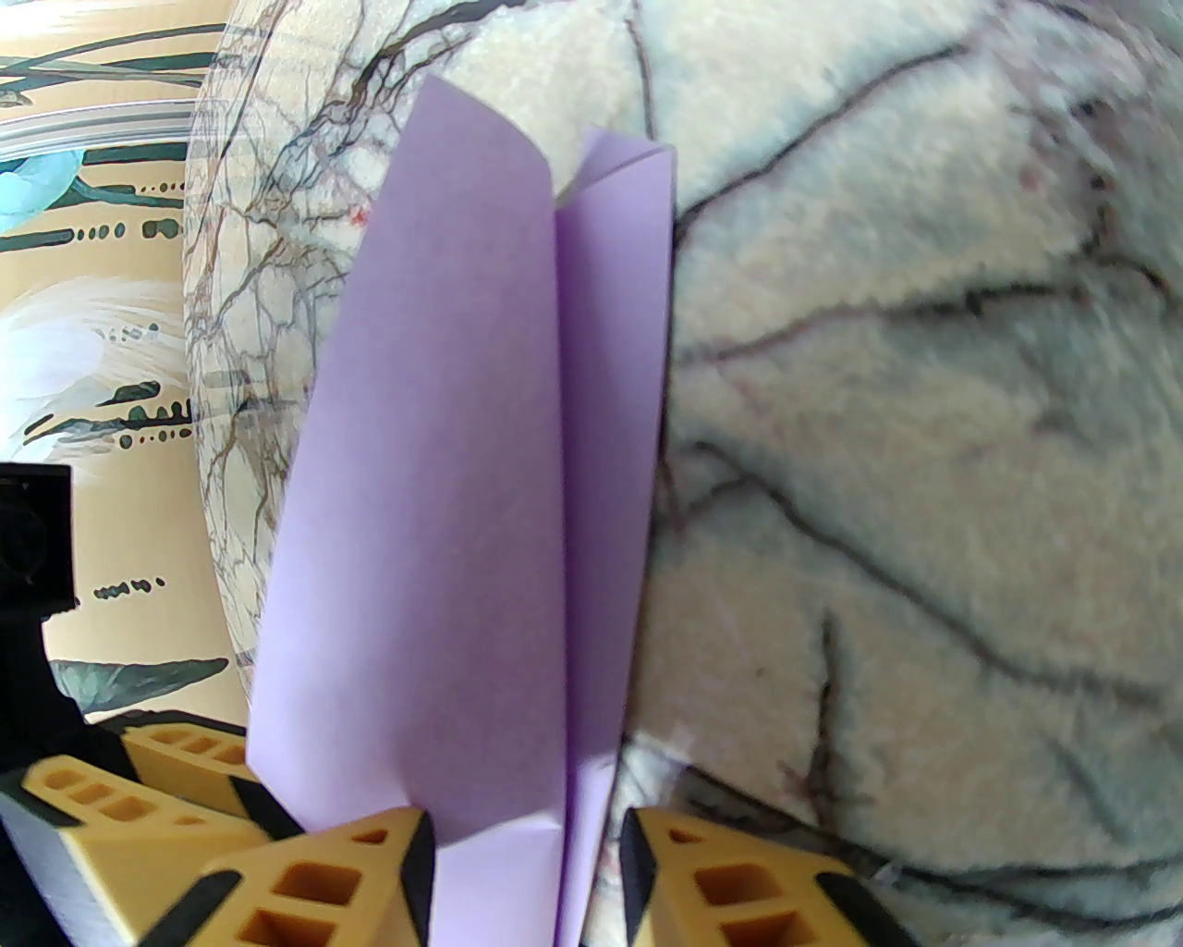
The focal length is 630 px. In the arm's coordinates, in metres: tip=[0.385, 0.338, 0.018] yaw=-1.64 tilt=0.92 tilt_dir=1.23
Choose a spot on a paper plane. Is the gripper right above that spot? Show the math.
Paper plane: at (444, 509)
Spot straight below the gripper: (610, 754)
Gap right in the image ≈ -0.010 m
Gap up in the image ≈ 0.046 m
Image right, in the arm's axes = (cos(yaw), sin(yaw)) = (cos(-1.64), sin(-1.64)) = (-0.069, -0.998)
Image up, in the arm's axes = (-sin(yaw), cos(yaw)) = (0.998, -0.069)
Move = gap right · image right + gap up · image up = -0.010 · (-0.069, -0.998) + 0.046 · (0.998, -0.069) = (0.047, 0.007) m
Target = tip + move = (0.385, 0.338) + (0.047, 0.007) = (0.432, 0.345) m
Distance to move = √(0.047² + 0.007²) = 0.048 m
Lined up (within 0.02 m)? 0.048 ≥ 0.02, so no
